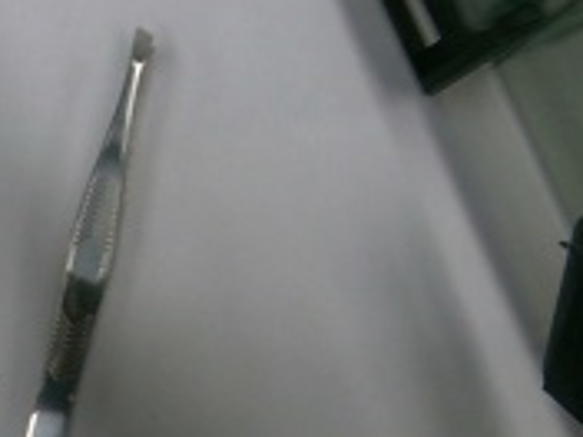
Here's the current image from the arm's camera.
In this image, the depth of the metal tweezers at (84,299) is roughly 4.5 inches.
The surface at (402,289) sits 4.9 inches from the camera.
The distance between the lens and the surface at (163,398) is 4.5 inches.
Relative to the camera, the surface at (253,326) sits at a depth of 4.7 inches.
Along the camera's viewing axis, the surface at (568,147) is 4.9 inches out.
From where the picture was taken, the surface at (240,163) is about 4.8 inches away.
